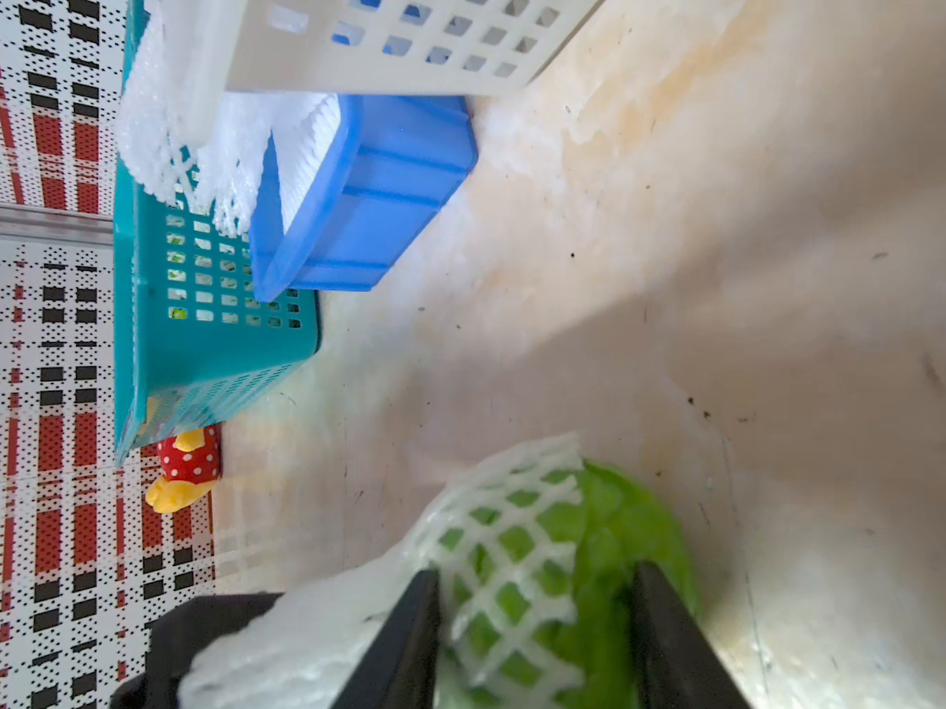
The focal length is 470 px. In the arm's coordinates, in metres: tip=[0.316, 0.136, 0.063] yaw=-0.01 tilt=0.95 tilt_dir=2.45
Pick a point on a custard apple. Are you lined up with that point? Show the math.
Custard apple: at (629, 533)
Spot straight below the gripper: (529, 603)
Error right in the image ≈ 0.011 m
Error up in the image ≈ 0.011 m
Image right, in the arm's axes = (cos(yaw), sin(yaw)) = (cos(-0.01), sin(-0.01)) = (1.000, -0.010)
Image up, in the arm's axes = (-sin(yaw), cos(yaw)) = (0.010, 1.000)
Move = error right × image right + error up × image up = 0.011 × (1.000, -0.010) + 0.011 × (0.010, 1.000) = (0.011, 0.011) m
Target = tip + move = (0.316, 0.136) + (0.011, 0.011) = (0.327, 0.147) m
Length of the move = √(0.011² + 0.011²) = 0.016 m
Lined up (within 0.02 m)? 0.016 < 0.02, so yes
